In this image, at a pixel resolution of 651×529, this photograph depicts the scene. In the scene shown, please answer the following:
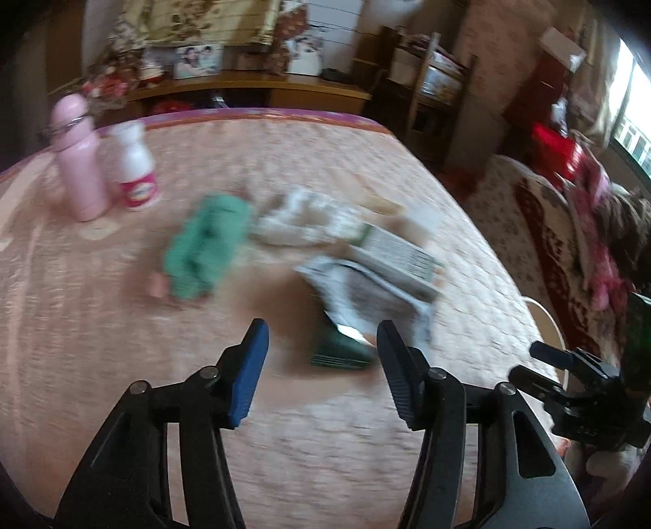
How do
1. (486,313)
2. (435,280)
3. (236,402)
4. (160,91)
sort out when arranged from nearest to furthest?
(236,402)
(435,280)
(486,313)
(160,91)

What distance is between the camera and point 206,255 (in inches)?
7.61

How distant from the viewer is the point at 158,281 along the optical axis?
170mm

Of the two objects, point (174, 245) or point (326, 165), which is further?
point (326, 165)

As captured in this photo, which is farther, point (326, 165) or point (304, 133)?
point (304, 133)

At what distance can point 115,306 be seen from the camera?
171 mm

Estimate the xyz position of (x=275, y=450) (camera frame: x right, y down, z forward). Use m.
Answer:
(-0.032, 0.129, 0.139)

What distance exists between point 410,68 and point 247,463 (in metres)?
1.61

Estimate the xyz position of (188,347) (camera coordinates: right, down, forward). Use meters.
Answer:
(-0.106, 0.064, 0.172)

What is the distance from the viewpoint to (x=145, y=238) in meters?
0.22

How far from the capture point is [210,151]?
355mm

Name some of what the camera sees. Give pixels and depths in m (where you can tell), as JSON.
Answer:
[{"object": "white bottle", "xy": [134, 167], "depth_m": 0.207}, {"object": "dark green packet", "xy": [340, 350], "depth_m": 0.176}, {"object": "crumpled white tissue", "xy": [305, 218], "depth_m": 0.265}, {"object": "printed carton", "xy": [397, 254], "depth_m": 0.244}, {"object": "pink bottle", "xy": [79, 157]}, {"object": "green cloth", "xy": [204, 244], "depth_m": 0.195}]

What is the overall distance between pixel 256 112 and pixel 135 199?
1.332ft

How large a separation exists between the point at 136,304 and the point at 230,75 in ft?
4.41

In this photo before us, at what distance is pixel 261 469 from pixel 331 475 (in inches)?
1.98

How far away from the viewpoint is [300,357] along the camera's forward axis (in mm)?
189

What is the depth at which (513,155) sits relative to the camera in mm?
1117

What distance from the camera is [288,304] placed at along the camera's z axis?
0.713 feet
